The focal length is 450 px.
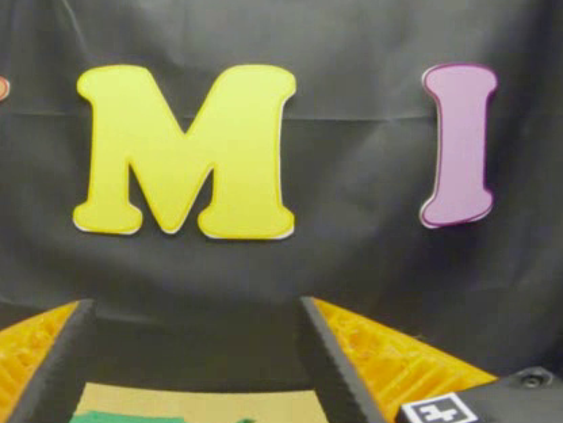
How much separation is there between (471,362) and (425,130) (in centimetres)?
53.4

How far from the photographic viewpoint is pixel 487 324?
762 millimetres

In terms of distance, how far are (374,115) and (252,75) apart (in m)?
0.210

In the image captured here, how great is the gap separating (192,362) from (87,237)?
0.983 ft

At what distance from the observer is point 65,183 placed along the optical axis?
0.623 metres

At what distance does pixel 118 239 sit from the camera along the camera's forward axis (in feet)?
2.120

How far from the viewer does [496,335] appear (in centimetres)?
76.6

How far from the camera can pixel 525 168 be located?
715 millimetres

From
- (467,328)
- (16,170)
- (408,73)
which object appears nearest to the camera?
(16,170)

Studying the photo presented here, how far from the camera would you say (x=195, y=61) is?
2.099ft

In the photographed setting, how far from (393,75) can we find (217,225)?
1.298ft

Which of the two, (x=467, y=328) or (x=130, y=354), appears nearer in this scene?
(x=130, y=354)

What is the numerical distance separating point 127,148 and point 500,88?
2.150 feet

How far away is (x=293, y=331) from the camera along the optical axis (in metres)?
0.710

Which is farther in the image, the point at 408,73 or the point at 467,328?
the point at 467,328

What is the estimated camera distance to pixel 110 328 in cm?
66.3

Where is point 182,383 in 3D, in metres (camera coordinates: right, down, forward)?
(-0.154, 0.354, 0.707)

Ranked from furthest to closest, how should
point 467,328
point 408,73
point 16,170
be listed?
point 467,328
point 408,73
point 16,170

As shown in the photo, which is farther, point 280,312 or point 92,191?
point 280,312

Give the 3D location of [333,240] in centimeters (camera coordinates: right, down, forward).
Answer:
(8.3, 5.4, 68.9)

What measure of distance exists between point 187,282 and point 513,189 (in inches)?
23.29

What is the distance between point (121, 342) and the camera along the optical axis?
0.671 meters

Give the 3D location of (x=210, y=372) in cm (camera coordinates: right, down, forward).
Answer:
(-10.5, 32.3, 70.8)
